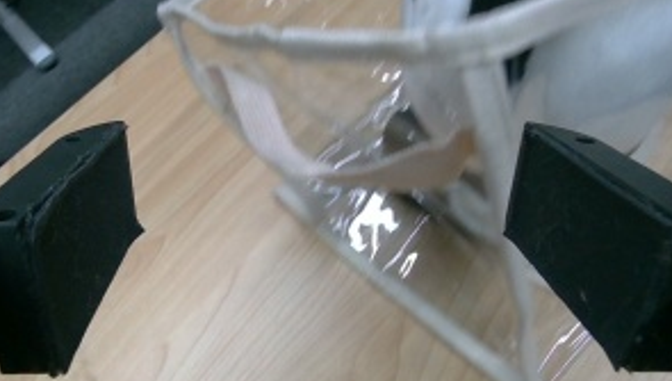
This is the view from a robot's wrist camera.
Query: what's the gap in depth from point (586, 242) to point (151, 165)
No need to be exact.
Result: About 297 mm.
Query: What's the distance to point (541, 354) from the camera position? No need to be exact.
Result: It's roughly 274 mm from the lens.
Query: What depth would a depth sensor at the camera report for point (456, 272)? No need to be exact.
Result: Maybe 302 mm.
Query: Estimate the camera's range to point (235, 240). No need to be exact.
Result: I'd say 336 mm.
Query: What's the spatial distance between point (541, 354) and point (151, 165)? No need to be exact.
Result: roughly 296 mm
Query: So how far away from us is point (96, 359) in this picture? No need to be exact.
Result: About 308 mm from the camera.
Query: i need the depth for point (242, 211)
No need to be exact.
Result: 348 mm.
